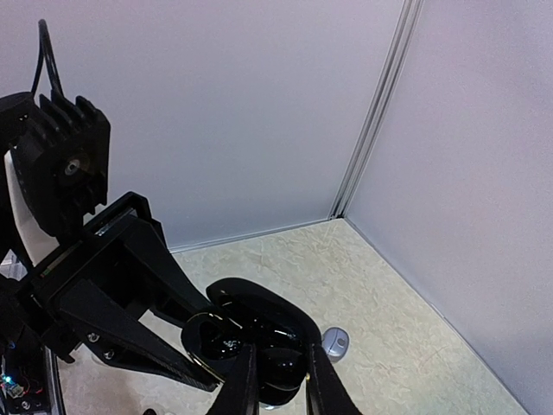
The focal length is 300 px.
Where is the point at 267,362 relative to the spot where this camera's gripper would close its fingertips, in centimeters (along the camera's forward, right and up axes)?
(-0.4, -0.5, 0.0)

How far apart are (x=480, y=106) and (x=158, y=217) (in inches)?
26.16

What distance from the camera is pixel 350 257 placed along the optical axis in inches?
26.32

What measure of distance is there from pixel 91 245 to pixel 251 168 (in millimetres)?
478

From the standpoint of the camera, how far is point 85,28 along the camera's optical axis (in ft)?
0.95

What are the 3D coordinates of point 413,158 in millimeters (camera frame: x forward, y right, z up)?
(611, 306, 107)

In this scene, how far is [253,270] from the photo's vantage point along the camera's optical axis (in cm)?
57.1

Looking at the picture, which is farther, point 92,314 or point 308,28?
point 308,28

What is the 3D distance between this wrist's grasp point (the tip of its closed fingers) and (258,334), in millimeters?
18

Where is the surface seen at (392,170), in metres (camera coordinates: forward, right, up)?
(0.667, 0.275, 0.085)

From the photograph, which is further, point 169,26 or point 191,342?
point 169,26

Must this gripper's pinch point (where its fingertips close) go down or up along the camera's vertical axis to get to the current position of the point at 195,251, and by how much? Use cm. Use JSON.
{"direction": "down", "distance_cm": 3.8}

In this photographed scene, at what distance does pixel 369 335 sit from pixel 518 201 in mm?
377

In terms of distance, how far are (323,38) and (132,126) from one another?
0.38 m

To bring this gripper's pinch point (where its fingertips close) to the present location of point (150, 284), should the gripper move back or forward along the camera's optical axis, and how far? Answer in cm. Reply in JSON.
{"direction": "forward", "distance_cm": 5.0}

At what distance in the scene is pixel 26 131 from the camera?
67mm

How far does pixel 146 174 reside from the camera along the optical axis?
1.562ft

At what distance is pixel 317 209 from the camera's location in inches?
31.15

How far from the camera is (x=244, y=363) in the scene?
7.9 centimetres

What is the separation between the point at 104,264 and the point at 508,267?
62.1cm

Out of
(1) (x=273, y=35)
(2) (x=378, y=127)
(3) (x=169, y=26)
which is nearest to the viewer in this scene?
(3) (x=169, y=26)

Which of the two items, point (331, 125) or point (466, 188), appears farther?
point (331, 125)

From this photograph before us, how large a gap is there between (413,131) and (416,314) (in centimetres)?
40.0

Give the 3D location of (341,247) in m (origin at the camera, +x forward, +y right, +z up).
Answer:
(0.691, 0.153, -0.099)

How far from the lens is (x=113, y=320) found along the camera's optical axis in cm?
10.5

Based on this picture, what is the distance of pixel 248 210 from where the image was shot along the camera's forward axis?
65.9 cm

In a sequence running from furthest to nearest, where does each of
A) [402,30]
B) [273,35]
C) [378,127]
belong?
[378,127] > [402,30] > [273,35]
